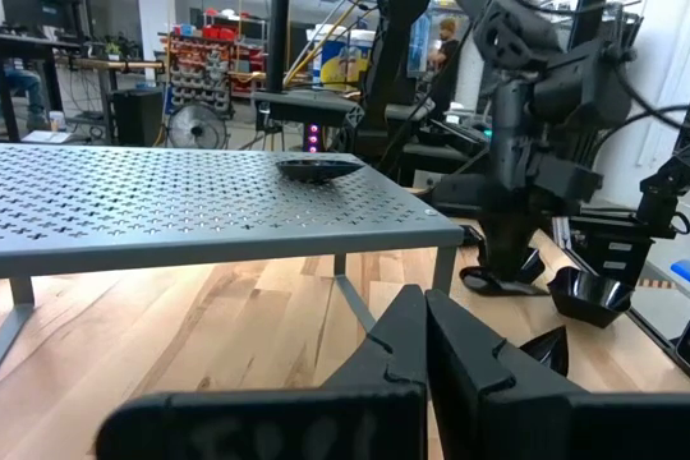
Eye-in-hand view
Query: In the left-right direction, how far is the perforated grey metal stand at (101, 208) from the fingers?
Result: left by 17.8 centimetres
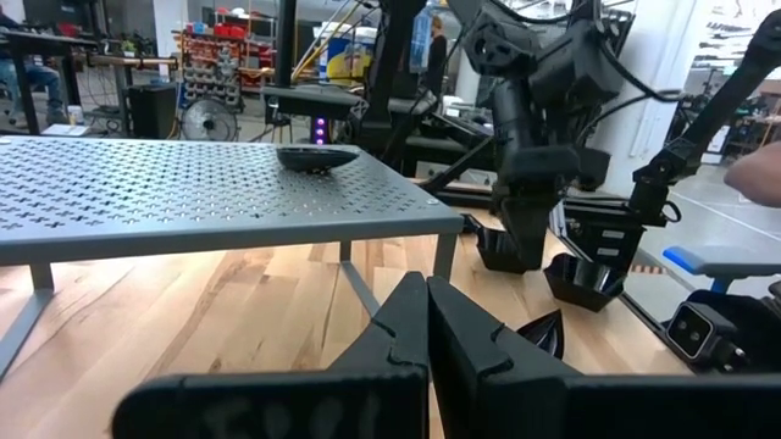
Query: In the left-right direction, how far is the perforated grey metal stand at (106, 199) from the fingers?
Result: left by 18.2 centimetres
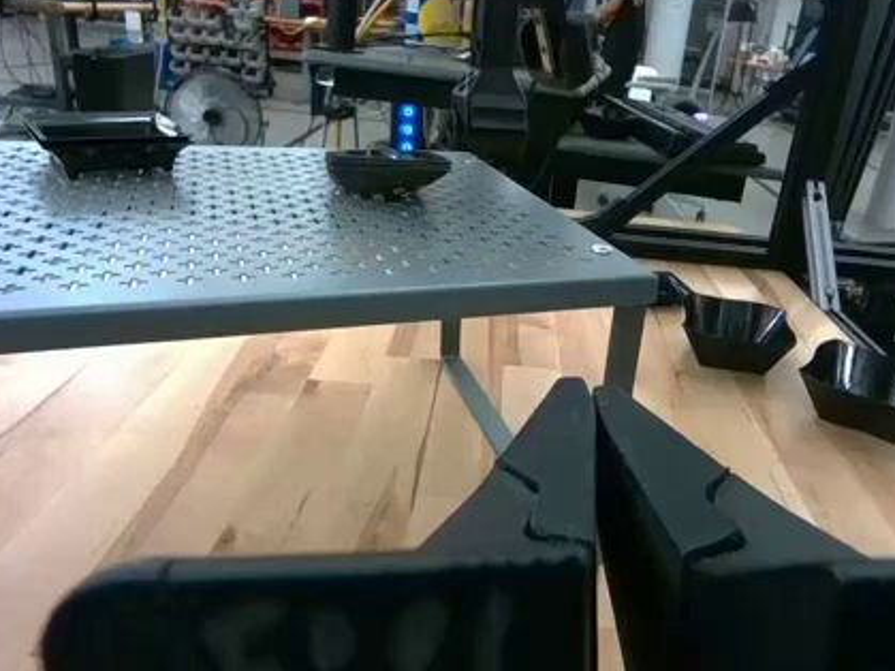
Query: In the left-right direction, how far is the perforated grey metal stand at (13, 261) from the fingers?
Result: left by 17.9 centimetres
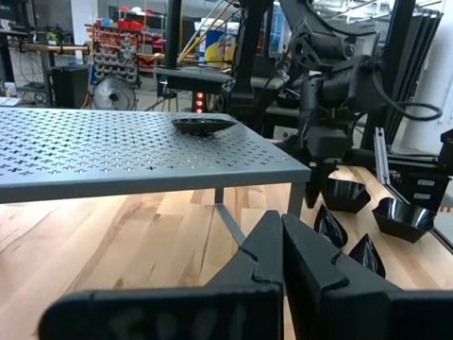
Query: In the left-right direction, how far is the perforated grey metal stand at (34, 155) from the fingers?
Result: left by 18.2 centimetres
